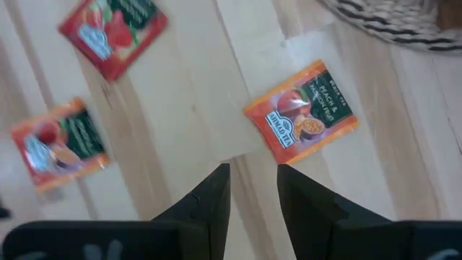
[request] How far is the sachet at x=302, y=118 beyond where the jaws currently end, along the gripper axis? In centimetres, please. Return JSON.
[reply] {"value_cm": 9.6}
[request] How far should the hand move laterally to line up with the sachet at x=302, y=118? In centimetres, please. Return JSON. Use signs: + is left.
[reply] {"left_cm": -4.9}
